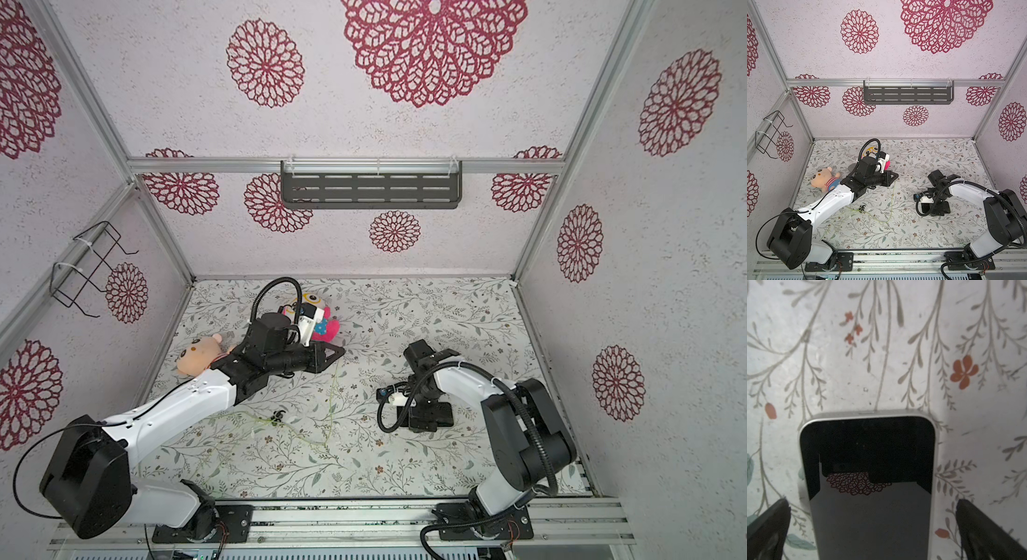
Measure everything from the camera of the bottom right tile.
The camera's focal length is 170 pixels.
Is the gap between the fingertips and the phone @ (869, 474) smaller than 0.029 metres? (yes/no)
Yes

